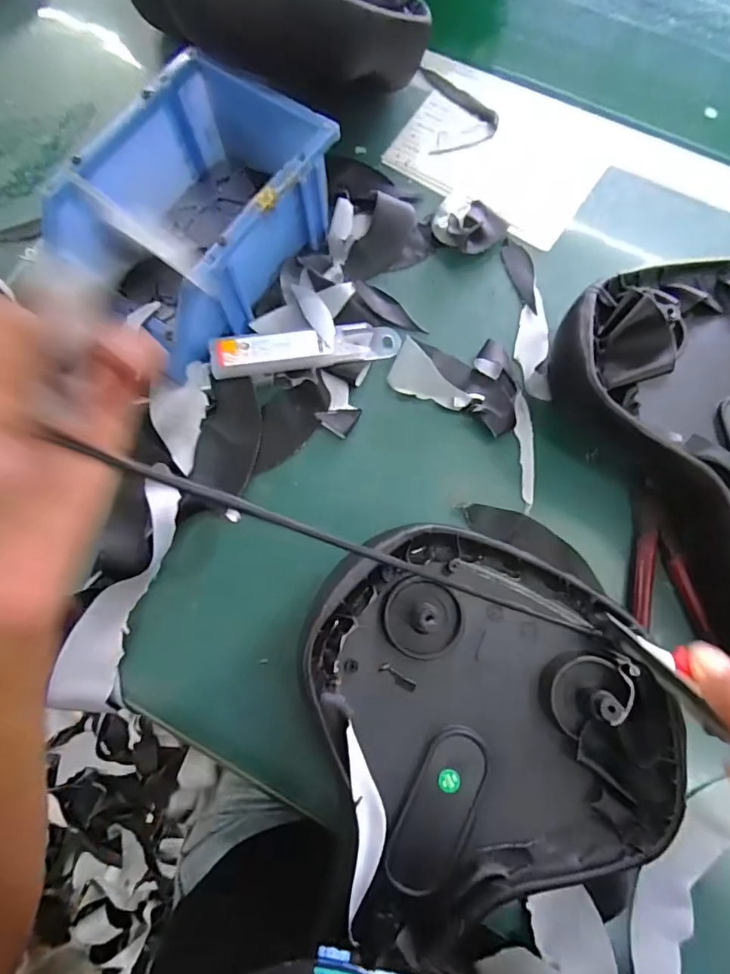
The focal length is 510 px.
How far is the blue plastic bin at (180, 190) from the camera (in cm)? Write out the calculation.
Edge pixels: (295, 101), (110, 288)
Actual size ≈ 17.4 cm
Size in the image = √((295 - 110)² + (288 - 101)²) = 263 px
Depth = focal length × actual size / size in the image = 510 × 17.4 / 263 = 33.7 cm
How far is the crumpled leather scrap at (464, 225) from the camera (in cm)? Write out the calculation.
Edge pixels: (430, 225), (507, 225)
Actual size ≈ 5.7 cm
Size in the image = 507 - 430 = 77 px
Depth = focal length × actual size / size in the image = 510 × 5.7 / 77 = 37.8 cm
